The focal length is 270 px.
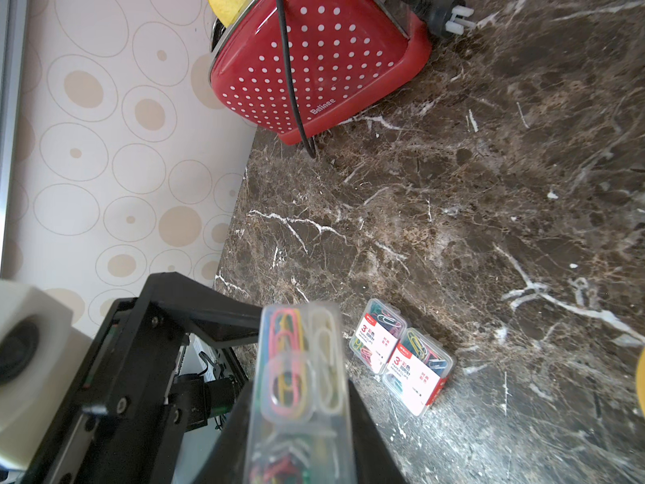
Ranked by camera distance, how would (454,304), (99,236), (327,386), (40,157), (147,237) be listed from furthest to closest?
(147,237) > (99,236) > (40,157) > (454,304) > (327,386)

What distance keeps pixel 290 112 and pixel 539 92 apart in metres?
0.29

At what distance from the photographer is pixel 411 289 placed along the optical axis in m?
0.33

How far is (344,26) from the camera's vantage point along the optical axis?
0.28 meters

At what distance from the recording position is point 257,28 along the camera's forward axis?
27.7cm

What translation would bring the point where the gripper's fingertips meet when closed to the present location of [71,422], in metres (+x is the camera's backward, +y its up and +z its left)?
(-0.019, -0.027, 0.107)

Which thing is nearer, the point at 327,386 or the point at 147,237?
the point at 327,386

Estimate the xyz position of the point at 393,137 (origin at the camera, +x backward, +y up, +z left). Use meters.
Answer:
(-0.367, 0.129, -0.092)

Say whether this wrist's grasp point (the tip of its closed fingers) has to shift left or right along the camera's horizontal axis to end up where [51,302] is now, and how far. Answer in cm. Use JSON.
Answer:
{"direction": "left", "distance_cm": 8.8}

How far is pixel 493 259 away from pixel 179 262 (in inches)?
27.37

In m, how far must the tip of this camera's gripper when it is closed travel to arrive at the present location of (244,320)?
0.07

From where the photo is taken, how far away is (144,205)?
1.953 feet

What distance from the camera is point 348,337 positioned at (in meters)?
0.38

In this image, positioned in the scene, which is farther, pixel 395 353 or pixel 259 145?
pixel 259 145

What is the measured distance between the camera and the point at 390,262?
35.0 cm

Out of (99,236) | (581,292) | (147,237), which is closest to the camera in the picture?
(581,292)

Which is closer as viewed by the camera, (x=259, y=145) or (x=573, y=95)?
(x=573, y=95)

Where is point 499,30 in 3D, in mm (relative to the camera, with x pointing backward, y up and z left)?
(-292, 202, -180)

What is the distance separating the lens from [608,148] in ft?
0.76

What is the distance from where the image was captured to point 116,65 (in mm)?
480

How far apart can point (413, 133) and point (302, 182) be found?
20.8cm

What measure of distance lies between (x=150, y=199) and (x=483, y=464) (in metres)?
0.71

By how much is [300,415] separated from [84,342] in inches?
5.78

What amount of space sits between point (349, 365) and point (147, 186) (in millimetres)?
559

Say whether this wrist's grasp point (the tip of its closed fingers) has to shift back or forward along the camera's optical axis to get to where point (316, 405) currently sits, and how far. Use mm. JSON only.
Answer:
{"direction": "back", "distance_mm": 32}

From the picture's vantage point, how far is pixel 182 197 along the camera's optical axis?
644mm

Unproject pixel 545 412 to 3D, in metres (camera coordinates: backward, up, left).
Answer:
(-0.239, -0.130, -0.180)
